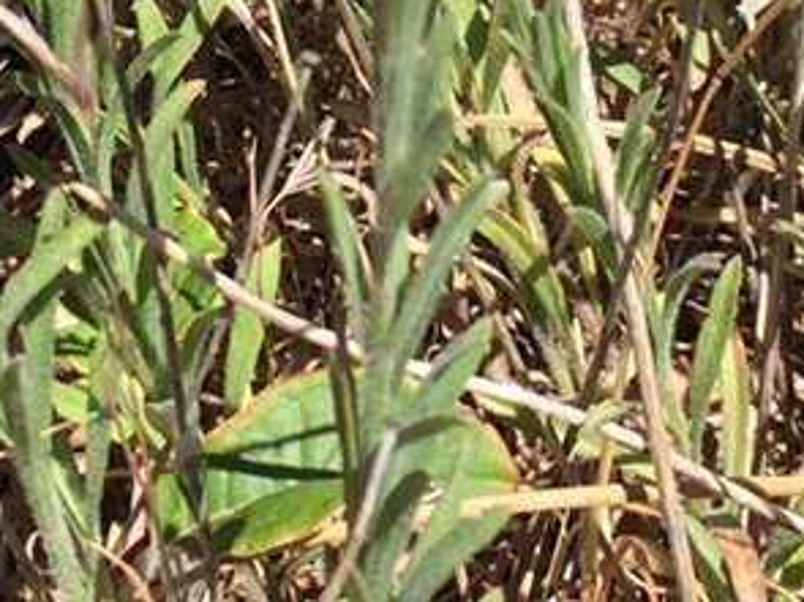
Operator: Depth to the broad green leaf located at (306, 469), please. Report lengths in cm.
Robot: 39.5
